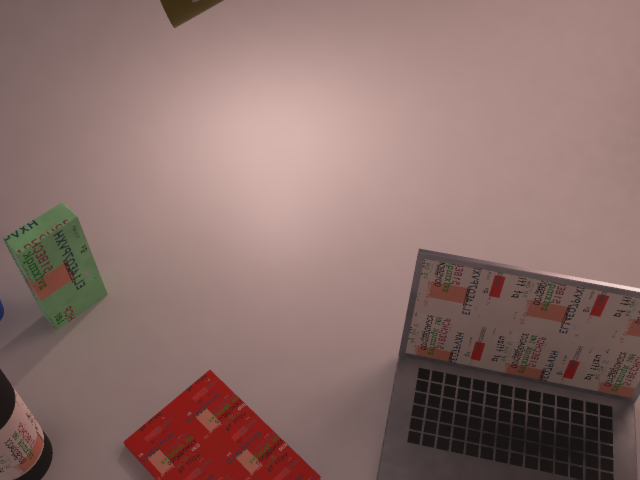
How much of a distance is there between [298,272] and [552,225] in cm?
42.4

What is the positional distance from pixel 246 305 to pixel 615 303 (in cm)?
51.3

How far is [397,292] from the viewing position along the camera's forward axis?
112.7 cm

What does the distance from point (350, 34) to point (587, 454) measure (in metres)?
0.93

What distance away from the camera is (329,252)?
117.2 centimetres

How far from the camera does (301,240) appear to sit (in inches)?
46.69

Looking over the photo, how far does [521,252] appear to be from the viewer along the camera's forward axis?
1176 millimetres

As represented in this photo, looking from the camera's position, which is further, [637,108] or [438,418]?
[637,108]

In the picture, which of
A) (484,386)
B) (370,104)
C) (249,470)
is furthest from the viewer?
(370,104)

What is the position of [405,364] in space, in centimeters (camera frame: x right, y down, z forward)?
(12.0, 17.4, 103.9)

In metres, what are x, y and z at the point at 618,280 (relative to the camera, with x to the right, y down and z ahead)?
(0.461, 0.063, 1.145)

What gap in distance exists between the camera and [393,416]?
3.250ft

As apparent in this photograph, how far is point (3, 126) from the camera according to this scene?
1.34 metres

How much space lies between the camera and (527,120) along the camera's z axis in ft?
4.47

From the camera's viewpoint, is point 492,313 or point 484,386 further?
point 484,386

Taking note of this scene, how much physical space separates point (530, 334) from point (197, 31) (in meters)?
0.94

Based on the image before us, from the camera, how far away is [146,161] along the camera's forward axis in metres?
1.29
